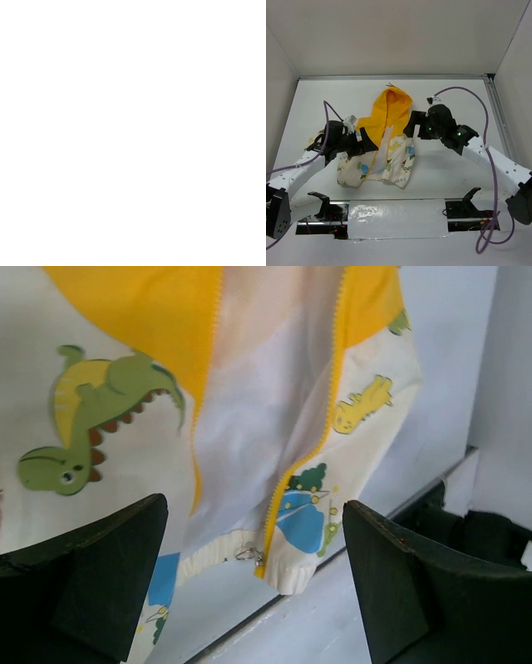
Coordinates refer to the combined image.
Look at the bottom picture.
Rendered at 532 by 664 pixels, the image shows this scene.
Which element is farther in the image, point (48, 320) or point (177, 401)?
point (177, 401)

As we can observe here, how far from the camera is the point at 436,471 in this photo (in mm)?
586

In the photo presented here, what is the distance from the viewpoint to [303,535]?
0.806 feet

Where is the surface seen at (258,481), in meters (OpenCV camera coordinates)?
(-0.006, 0.012, 0.285)

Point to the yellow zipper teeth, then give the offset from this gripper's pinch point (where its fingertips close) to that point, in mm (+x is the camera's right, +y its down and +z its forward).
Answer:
(325, 436), offset (45, -37, 63)

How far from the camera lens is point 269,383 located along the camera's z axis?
0.267m

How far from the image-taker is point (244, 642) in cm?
31.9

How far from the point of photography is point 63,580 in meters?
0.077

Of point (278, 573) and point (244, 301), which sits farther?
point (278, 573)

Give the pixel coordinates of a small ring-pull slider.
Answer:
[250, 555]

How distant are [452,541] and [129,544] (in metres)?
0.511

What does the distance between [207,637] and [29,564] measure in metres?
0.254

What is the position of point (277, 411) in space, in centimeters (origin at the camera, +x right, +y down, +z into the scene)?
(1.0, -4.9, 28.0)

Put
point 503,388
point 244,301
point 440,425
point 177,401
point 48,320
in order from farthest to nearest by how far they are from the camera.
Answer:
1. point 503,388
2. point 440,425
3. point 244,301
4. point 177,401
5. point 48,320

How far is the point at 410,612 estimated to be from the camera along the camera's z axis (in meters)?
0.080

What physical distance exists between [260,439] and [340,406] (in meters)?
0.087

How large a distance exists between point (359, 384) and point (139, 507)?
15.0cm

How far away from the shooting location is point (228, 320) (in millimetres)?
223

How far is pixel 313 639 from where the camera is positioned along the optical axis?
41.6 cm
